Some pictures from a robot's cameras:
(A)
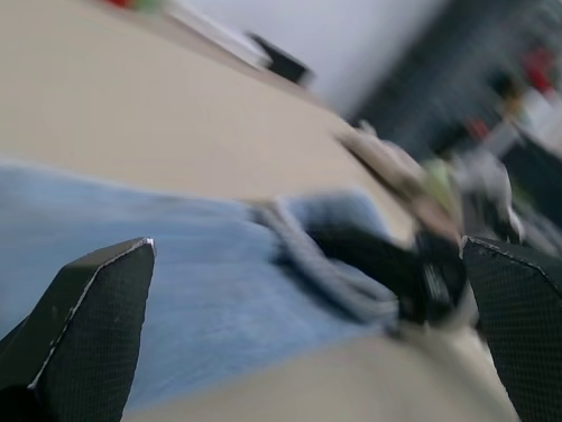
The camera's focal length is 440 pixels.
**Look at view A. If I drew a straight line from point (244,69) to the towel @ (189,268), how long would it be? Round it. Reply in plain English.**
The direct distance between point (244,69) and the towel @ (189,268) works out to 24 inches.

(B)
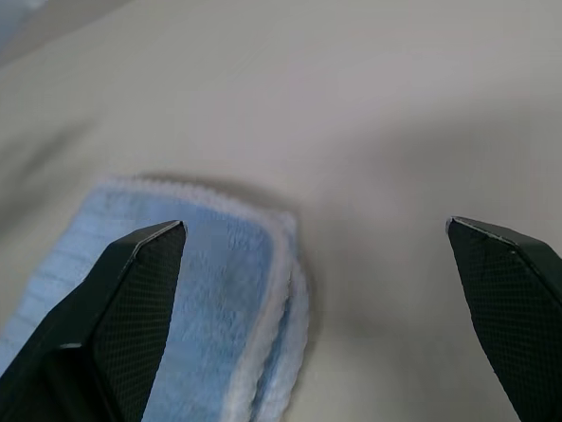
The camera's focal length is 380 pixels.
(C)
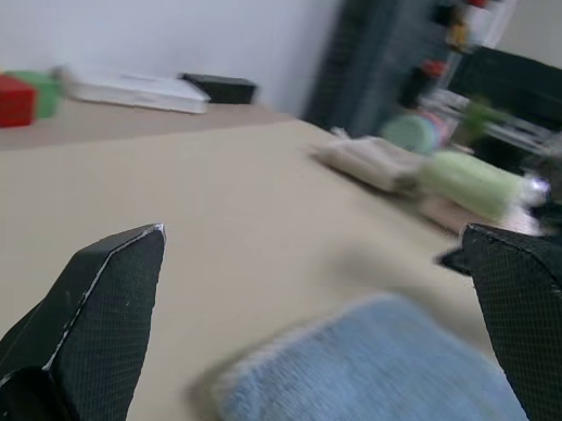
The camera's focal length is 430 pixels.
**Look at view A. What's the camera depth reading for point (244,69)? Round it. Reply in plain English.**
Relative to the camera, point (244,69) sits at a depth of 29 inches.

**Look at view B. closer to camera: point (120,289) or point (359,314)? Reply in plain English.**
Between point (120,289) and point (359,314), the one more in the foreground is point (120,289).

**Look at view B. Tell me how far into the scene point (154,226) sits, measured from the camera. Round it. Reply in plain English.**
From where the picture was taken, point (154,226) is about 4 inches away.

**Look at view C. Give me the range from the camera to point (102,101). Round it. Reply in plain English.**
The range from the camera to point (102,101) is 22 inches.

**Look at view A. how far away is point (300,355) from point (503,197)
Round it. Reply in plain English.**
Point (300,355) lies at a distance from point (503,197) of about 7 inches.

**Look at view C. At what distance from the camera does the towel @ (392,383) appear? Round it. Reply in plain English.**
The distance from the camera to the towel @ (392,383) is 9 inches.

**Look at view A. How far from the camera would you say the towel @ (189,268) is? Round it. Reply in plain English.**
The towel @ (189,268) sits 7 inches from the camera.

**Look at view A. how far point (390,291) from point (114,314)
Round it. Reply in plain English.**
The distance from point (390,291) to point (114,314) is 9 inches.

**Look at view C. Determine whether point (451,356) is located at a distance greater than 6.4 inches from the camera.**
yes

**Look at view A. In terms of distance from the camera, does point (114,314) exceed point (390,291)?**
no

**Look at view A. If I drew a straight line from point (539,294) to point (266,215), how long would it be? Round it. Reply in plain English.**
The distance from point (539,294) to point (266,215) is 8 inches.

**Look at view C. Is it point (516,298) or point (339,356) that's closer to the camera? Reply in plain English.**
Measured from the camera, the closer of point (516,298) and point (339,356) is point (516,298).

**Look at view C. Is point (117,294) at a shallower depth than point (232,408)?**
yes

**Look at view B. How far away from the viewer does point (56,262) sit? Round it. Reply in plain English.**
Point (56,262) lies at roughly 9 inches from the camera.

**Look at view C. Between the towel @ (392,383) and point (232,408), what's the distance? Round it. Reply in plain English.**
Between the towel @ (392,383) and point (232,408), the distance is 4 inches.

